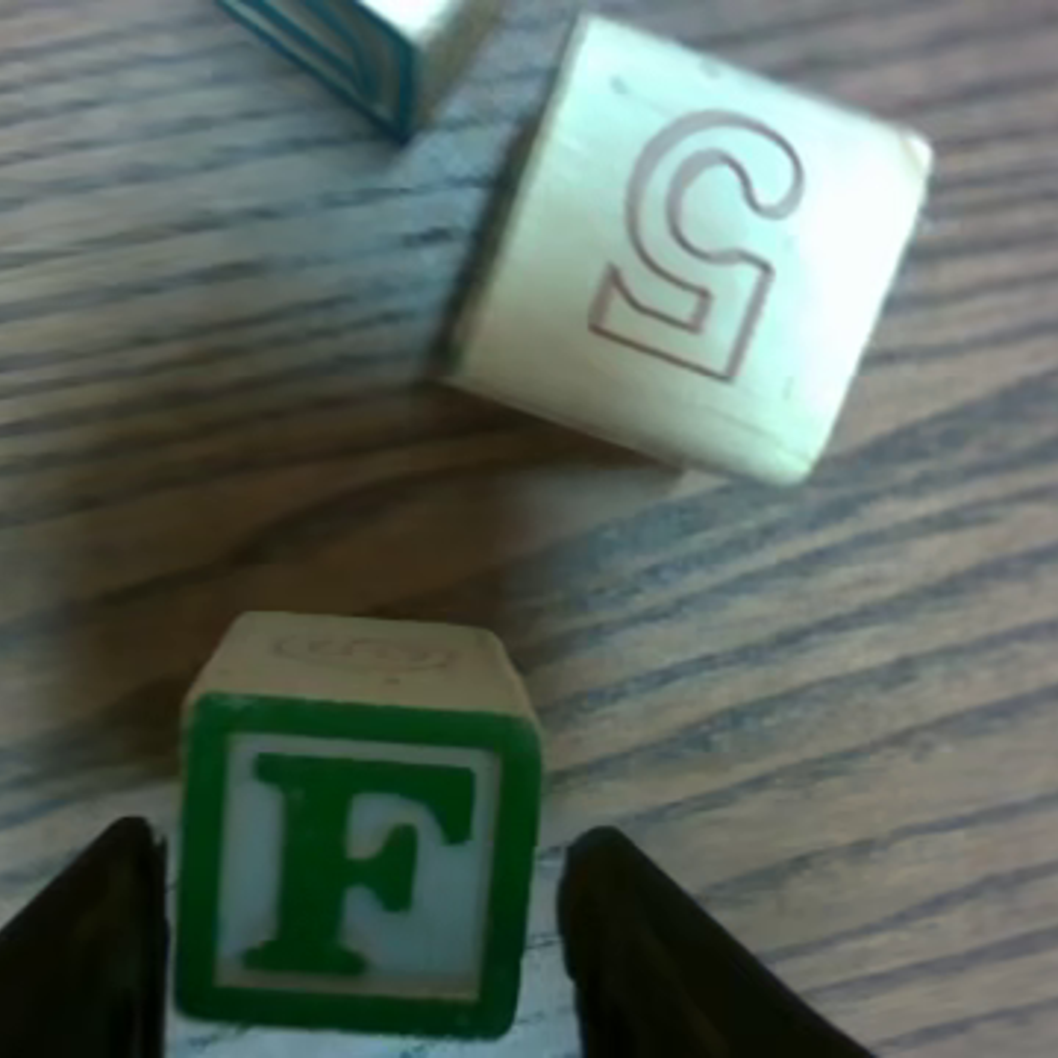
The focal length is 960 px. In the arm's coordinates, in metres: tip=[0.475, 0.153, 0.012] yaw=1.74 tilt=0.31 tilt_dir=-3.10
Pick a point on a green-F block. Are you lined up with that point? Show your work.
Green-F block: pixel (357, 839)
Going straight down, the gripper lands at: (389, 875)
Error right in the image ≈ -0.003 m
Error up in the image ≈ 0.011 m
Image right, in the arm's axes = (cos(yaw), sin(yaw)) = (cos(1.74), sin(1.74)) = (-0.168, 0.986)
Image up, in the arm's axes = (-sin(yaw), cos(yaw)) = (-0.986, -0.168)
Move = error right * image right + error up * image up = -0.003 * (-0.168, 0.986) + 0.011 * (-0.986, -0.168) = (-0.010, -0.005) m
New position = tip + move = (0.475, 0.153) + (-0.010, -0.005) = (0.465, 0.148) m
Distance to move = sqrt((-0.010)^2 + (-0.005)^2) = 0.011 m
Lined up (within 0.02 m)? 0.011 < 0.02, so yes
